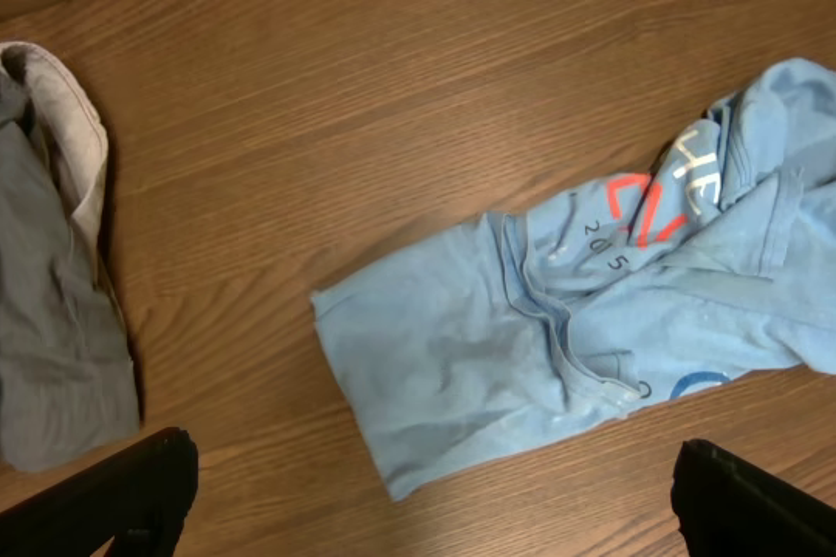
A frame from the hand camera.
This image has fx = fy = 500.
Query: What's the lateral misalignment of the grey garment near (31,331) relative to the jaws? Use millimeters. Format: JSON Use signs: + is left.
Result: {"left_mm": 263}
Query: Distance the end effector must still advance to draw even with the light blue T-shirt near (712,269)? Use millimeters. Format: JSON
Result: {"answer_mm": 255}
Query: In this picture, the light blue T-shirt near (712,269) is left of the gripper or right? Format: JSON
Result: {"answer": "right"}
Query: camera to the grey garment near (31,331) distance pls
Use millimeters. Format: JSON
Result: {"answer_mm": 322}
